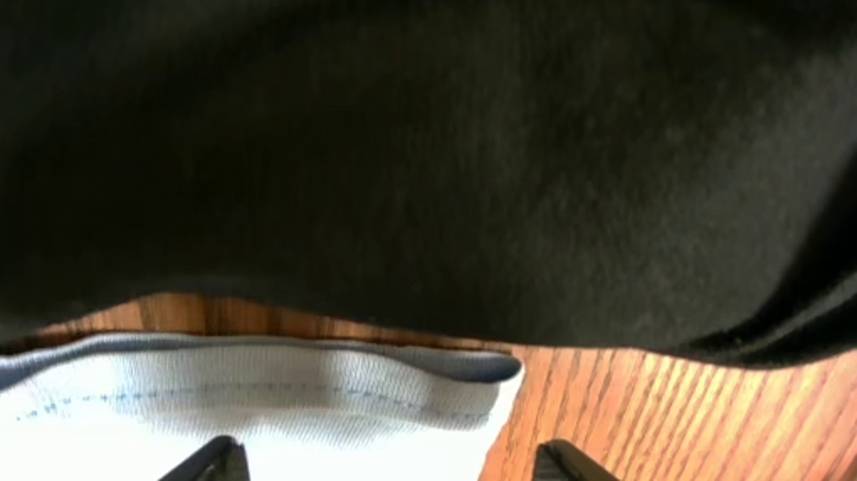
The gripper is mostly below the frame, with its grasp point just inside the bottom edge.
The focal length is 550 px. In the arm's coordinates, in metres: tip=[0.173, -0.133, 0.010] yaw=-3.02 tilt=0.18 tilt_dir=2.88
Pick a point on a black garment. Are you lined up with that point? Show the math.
Black garment: at (588, 157)
Going straight down, the gripper lands at: (373, 401)
Offset right in the picture ≈ 0.023 m
Offset up in the picture ≈ 0.057 m
Picture right, in the arm's axes = (cos(yaw), sin(yaw)) = (cos(-3.02), sin(-3.02)) = (-0.993, -0.121)
Picture up, in the arm's axes = (-sin(yaw), cos(yaw)) = (0.121, -0.993)
Move = offset right × picture right + offset up × picture up = 0.023 × (-0.993, -0.121) + 0.057 × (0.121, -0.993) = (-0.016, -0.059) m
Target = tip + move = (0.173, -0.133) + (-0.016, -0.059) = (0.157, -0.192) m
Distance to move = √((-0.016)² + (-0.059)²) = 0.061 m
Lined up (within 0.02 m)? 0.061 ≥ 0.02, so no
